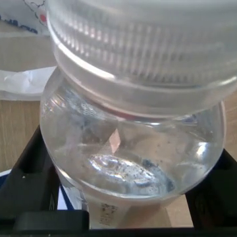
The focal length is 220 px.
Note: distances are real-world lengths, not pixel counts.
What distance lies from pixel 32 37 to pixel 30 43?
15 millimetres

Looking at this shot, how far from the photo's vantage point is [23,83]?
22.5 centimetres

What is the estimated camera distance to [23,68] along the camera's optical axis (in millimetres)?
305

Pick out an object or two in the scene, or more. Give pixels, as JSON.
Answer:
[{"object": "white ribbed cap", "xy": [163, 39]}]

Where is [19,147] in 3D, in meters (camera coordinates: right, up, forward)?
(-0.127, -0.037, 0.262)

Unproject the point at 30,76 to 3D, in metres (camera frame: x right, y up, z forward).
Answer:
(-0.100, 0.048, 0.235)

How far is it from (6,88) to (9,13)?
0.566 feet

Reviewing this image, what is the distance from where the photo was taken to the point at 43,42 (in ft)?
1.166

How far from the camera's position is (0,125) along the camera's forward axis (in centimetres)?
25.4

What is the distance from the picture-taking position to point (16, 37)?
12.51 inches

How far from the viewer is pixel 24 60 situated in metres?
0.312

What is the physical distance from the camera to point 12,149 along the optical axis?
0.832 feet

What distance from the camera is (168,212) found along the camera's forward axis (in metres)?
0.450

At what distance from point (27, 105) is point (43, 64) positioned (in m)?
0.081
